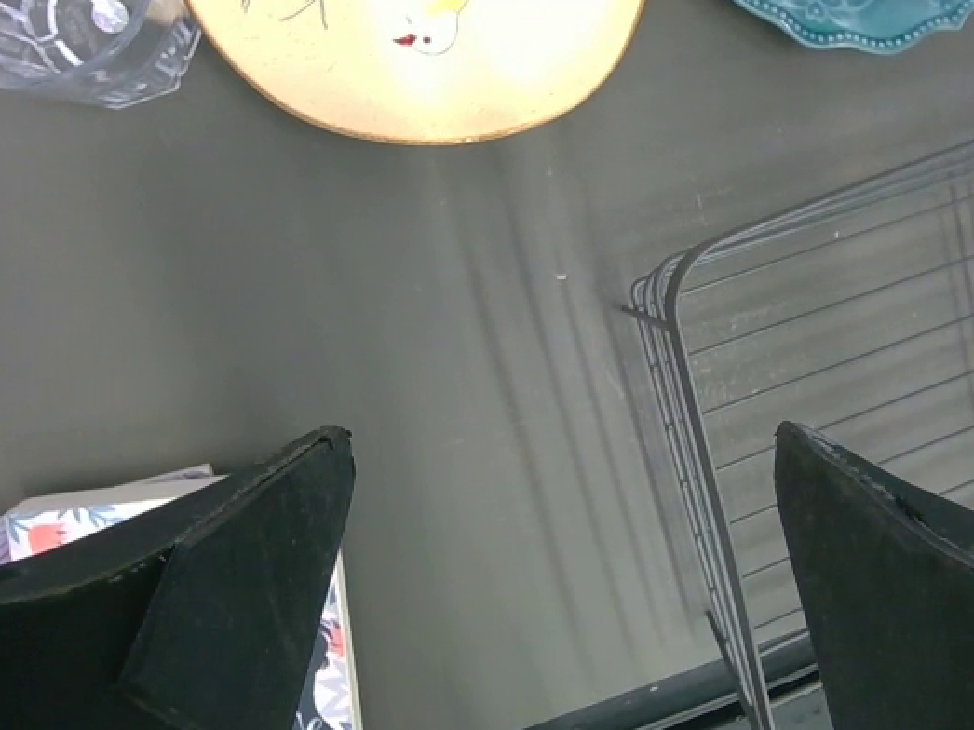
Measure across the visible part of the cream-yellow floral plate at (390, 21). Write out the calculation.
Physical size ≈ 18.0 cm
Opposite edges: (200, 22), (635, 22)
Apparent size = 635 − 200 = 435 px
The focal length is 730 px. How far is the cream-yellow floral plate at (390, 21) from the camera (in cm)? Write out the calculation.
Depth = focal length × physical size / apparent size = 730 × 18.0 / 435 = 30.2 cm
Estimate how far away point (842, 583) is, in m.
0.112
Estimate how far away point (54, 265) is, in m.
0.306
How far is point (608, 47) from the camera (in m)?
0.317
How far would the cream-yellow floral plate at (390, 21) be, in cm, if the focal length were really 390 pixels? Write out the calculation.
Depth = focal length × physical size / apparent size = 390 × 18.0 / 435 = 16.1 cm
